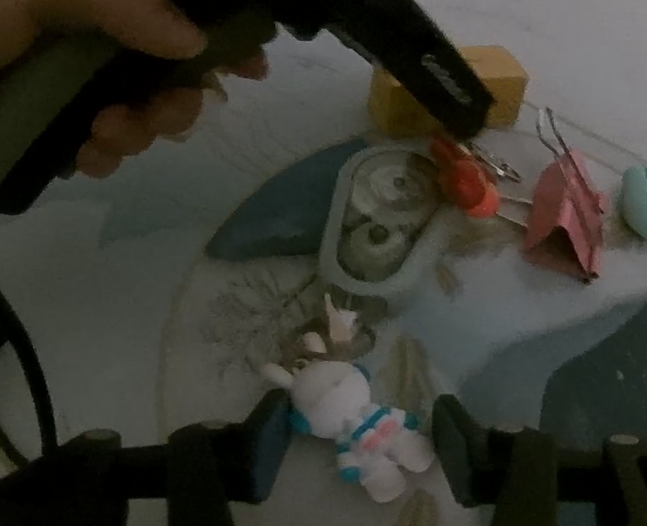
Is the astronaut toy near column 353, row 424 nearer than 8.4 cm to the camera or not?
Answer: no
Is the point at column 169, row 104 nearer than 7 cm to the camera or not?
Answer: no
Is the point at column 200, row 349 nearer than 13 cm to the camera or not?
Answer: no
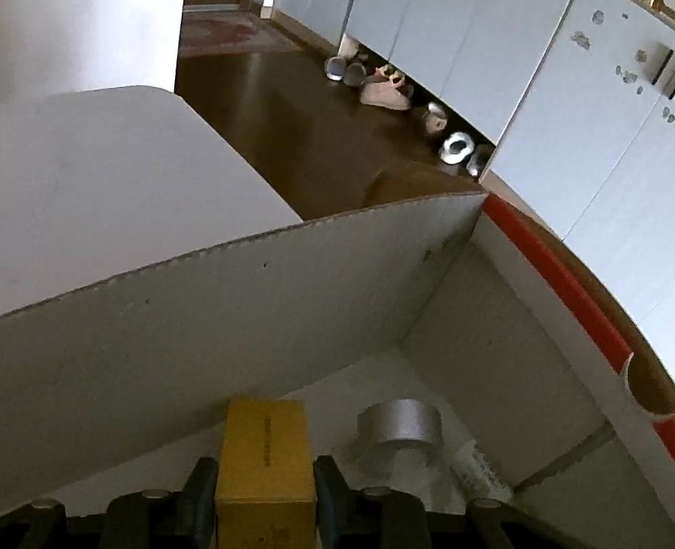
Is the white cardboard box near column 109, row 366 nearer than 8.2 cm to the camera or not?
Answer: no
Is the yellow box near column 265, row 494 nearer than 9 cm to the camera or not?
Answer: no
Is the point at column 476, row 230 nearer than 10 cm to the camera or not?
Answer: no
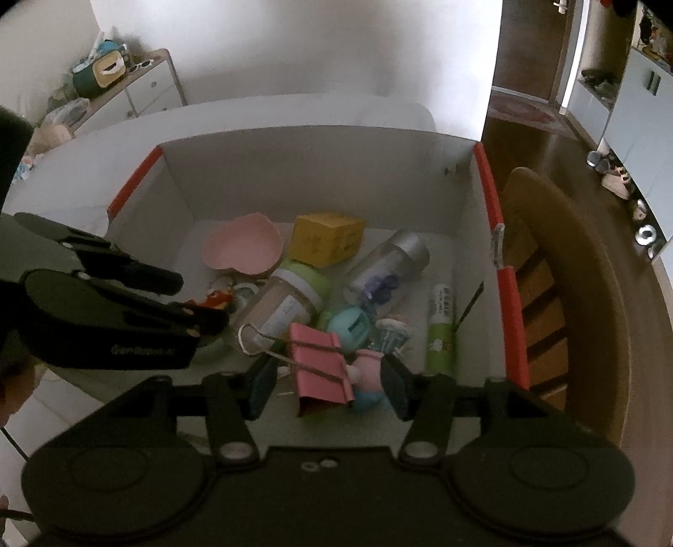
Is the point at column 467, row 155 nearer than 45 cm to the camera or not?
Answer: yes
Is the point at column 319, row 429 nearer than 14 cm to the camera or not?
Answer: no
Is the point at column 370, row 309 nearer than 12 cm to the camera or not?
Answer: no
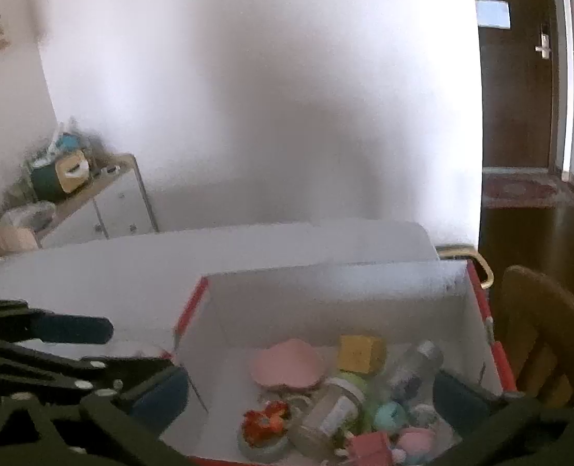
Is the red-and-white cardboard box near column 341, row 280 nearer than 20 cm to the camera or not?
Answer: no
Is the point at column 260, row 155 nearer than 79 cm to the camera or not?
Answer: no
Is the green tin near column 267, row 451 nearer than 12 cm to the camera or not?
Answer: no
